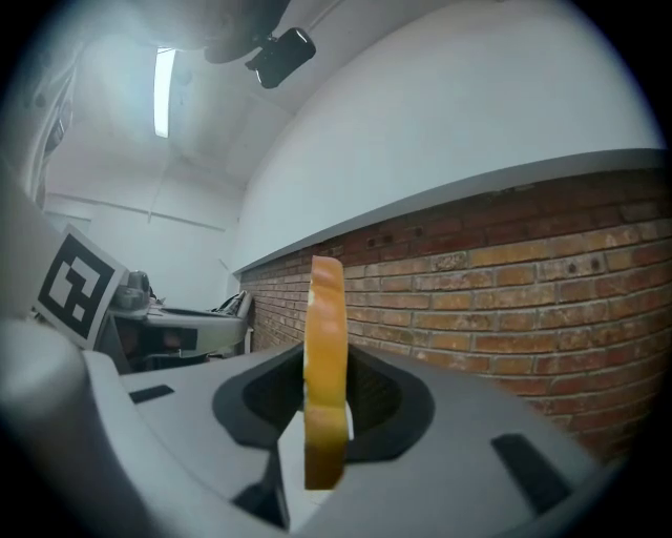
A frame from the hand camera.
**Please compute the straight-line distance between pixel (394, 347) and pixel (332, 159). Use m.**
Approx. 0.85m

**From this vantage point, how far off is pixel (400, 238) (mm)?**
Approx. 544mm

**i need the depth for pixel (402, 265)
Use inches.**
Approx. 21in

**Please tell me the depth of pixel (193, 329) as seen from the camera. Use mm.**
Approx. 106mm

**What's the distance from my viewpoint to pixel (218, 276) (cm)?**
Approx. 207cm

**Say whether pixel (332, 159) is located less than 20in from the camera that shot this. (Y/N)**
N

